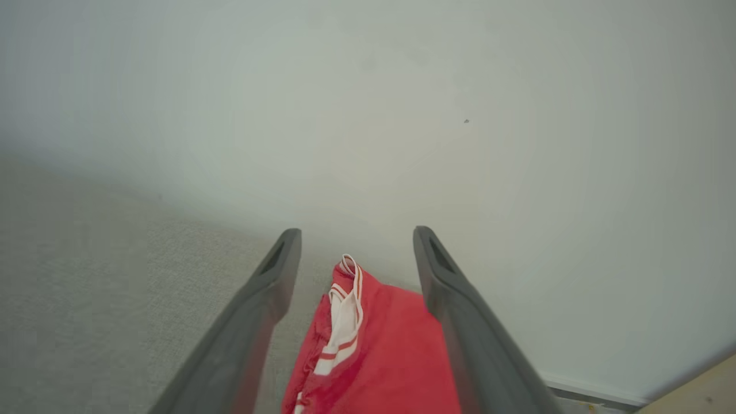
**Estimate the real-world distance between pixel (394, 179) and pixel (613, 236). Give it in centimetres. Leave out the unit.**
37.8

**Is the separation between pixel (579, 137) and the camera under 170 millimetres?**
nope

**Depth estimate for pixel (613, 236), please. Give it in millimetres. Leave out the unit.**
460

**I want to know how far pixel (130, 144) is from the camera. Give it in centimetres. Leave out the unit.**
42.5

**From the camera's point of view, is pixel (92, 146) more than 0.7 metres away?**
nope

